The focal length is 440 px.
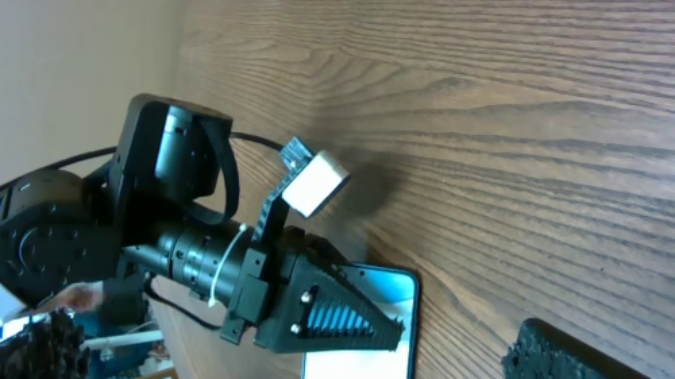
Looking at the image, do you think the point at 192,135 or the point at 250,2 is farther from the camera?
the point at 250,2

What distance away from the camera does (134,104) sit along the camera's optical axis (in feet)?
0.85

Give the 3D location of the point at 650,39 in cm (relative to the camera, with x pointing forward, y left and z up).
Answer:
(19.5, -13.4, 6.4)

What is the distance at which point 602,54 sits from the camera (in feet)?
0.69

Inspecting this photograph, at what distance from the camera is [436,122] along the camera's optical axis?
0.946 ft

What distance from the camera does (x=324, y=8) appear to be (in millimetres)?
397

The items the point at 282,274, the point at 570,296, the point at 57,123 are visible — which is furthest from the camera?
the point at 57,123

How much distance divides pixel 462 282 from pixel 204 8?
604mm

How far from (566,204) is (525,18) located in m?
0.10

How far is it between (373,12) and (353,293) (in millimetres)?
216

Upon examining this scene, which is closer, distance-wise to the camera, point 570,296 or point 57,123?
point 570,296

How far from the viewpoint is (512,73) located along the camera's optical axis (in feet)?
0.81

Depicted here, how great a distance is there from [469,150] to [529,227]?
58mm

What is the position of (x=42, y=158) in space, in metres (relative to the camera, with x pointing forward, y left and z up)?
(0.718, 0.513, 0.054)

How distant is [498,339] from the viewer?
0.25m

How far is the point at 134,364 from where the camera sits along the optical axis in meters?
1.90

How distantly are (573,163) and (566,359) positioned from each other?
163mm

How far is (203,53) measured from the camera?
0.67m

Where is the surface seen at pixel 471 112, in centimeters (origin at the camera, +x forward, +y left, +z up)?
(26.7, -7.9, 4.6)

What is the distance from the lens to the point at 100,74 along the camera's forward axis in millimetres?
734

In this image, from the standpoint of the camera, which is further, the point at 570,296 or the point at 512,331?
the point at 512,331

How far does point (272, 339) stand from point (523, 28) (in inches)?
8.90

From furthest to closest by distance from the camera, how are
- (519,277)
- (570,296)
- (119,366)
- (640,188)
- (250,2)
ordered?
(119,366) → (250,2) → (519,277) → (570,296) → (640,188)
